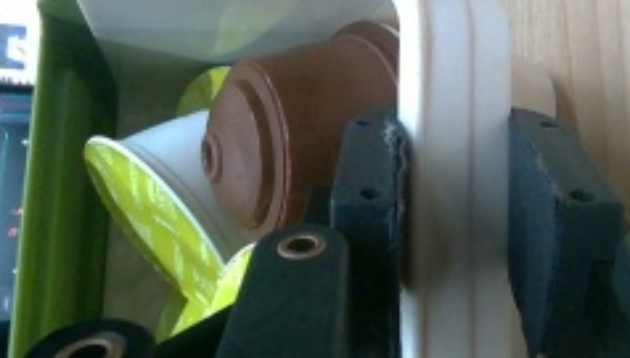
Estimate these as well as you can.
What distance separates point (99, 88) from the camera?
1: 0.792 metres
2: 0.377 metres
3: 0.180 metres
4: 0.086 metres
3
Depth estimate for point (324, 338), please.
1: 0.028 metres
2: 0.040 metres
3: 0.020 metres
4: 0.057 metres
4
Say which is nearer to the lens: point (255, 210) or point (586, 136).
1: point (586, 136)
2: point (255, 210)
2
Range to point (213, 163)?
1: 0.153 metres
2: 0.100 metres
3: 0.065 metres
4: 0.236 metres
2
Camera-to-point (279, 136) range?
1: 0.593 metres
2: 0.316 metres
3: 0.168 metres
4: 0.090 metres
4
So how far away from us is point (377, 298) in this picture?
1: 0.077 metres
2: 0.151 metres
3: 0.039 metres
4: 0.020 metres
1
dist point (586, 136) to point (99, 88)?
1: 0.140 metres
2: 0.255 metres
1
